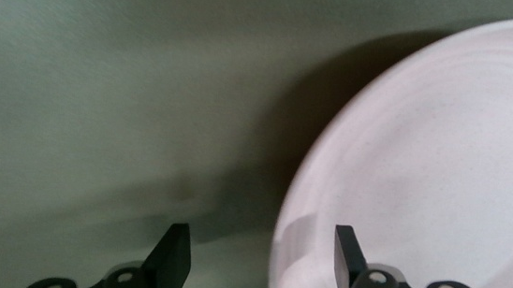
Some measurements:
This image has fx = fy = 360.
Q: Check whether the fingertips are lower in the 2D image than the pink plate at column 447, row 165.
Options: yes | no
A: yes
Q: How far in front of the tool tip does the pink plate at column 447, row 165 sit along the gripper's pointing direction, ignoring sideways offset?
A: 0.6 inches
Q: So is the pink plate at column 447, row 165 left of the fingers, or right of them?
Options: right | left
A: right
